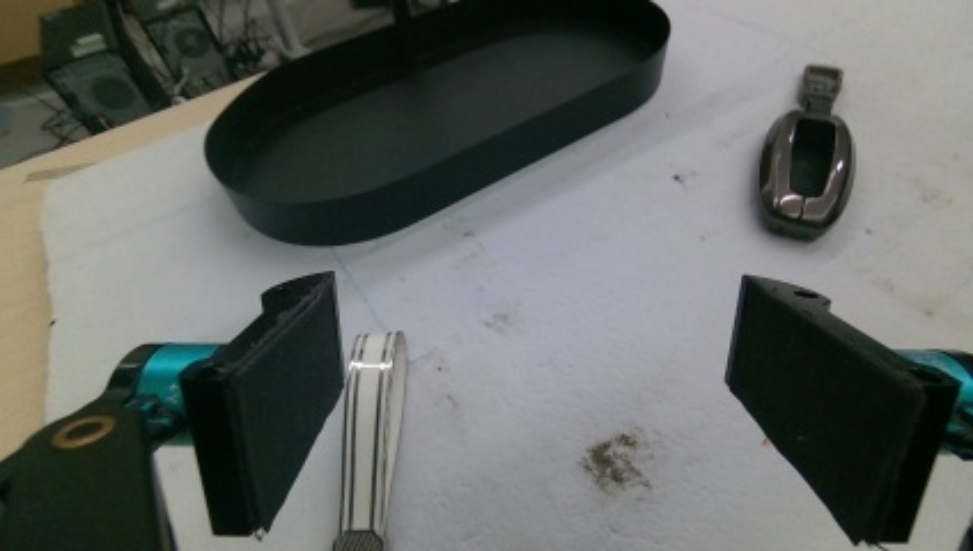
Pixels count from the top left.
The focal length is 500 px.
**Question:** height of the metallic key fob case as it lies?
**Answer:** 1.9 cm

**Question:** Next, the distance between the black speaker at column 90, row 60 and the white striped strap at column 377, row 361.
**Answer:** 138.2 cm

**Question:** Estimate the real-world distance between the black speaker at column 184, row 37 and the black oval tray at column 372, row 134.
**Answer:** 138.1 cm

